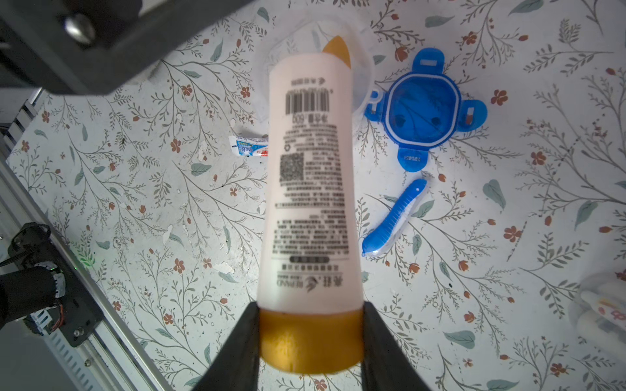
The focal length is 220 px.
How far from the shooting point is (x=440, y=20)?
0.26 metres

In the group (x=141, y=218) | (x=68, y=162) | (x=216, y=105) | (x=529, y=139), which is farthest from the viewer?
(x=68, y=162)

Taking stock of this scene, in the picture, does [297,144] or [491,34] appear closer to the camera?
[297,144]

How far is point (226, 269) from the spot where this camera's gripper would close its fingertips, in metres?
0.25

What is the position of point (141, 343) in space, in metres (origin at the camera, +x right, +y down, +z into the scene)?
(-0.261, 0.220, 0.337)

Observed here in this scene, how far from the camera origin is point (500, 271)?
0.810 ft

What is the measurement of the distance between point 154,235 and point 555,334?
518 mm

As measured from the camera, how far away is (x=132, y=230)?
33.7 cm

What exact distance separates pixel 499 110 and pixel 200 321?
462 mm

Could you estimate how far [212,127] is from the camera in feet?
1.01

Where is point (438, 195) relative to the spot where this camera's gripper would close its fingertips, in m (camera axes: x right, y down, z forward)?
(0.151, -0.046, 0.163)

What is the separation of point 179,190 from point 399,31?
35.3 centimetres

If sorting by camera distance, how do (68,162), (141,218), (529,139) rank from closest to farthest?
(529,139), (141,218), (68,162)

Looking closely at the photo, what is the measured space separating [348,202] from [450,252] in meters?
0.23

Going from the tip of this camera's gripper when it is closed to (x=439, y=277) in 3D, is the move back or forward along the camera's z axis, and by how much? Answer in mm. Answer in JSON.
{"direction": "forward", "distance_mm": 163}

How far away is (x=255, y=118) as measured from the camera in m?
0.30

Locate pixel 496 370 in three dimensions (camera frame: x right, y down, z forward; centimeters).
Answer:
(21.2, 19.1, 24.9)

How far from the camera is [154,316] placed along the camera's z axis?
1.088 feet

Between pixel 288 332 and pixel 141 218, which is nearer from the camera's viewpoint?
pixel 288 332

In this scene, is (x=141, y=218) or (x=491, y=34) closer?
(x=491, y=34)

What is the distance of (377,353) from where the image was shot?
0.229ft

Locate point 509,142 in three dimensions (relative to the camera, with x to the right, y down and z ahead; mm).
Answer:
(222, -51, 244)

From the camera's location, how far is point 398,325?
268mm

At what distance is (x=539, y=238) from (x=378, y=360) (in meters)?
0.29

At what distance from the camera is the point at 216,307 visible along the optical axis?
12.29 inches

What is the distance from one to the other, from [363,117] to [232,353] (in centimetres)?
26.1

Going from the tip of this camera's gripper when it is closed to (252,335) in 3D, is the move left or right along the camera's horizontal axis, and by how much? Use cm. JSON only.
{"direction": "left", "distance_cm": 2.1}
